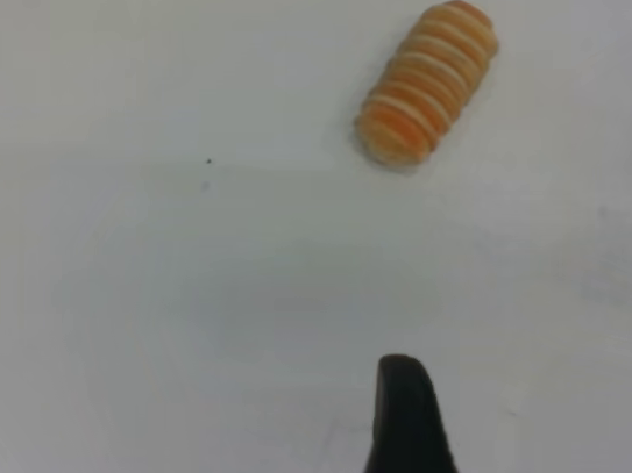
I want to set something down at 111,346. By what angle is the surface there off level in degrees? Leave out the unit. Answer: 0
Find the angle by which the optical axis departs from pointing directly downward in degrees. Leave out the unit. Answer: 28
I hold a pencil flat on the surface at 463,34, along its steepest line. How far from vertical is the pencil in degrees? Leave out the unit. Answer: 75
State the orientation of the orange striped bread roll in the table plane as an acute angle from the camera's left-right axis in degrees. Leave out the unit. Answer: 60
